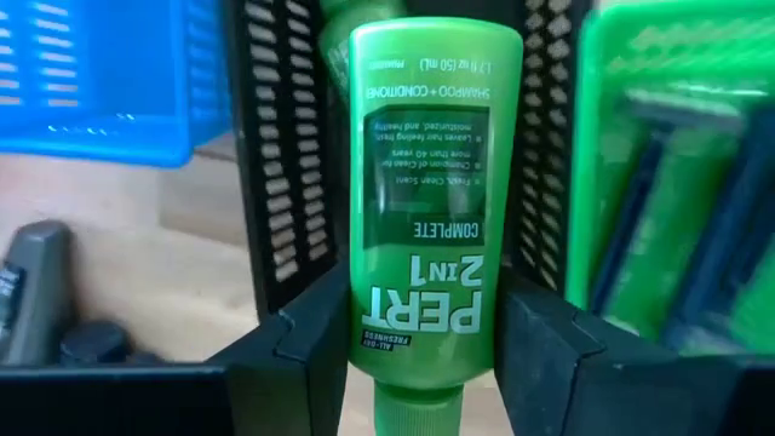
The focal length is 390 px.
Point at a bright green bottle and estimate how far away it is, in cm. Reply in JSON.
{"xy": [424, 182], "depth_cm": 7.4}
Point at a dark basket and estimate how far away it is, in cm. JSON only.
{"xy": [273, 159], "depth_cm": 14.9}
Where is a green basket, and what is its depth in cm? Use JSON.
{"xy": [678, 182], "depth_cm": 15.6}
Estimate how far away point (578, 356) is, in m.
0.059
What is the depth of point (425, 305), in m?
0.078
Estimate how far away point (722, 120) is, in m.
0.142
